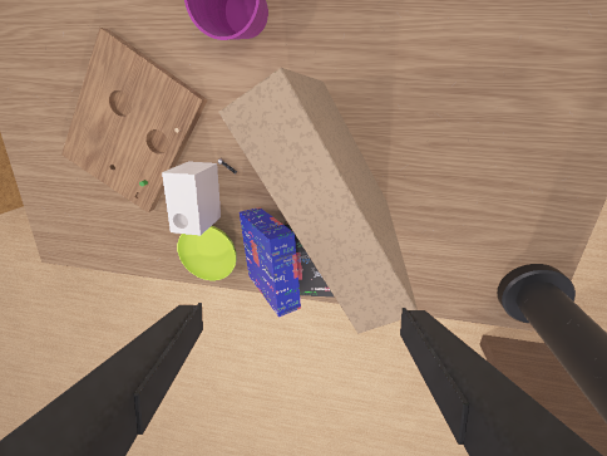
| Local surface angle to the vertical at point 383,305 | 90 deg |
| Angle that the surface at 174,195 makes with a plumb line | 90 deg |
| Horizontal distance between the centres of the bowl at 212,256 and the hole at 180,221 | 7.6 cm |
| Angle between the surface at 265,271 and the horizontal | 52 deg |
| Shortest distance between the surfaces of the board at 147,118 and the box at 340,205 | 12.1 cm |
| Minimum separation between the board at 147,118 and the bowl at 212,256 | 6.5 cm |
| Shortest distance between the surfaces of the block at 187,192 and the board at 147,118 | 1.5 cm |
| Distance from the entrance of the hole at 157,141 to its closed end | 1.2 cm |
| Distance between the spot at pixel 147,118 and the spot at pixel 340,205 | 36.4 cm |
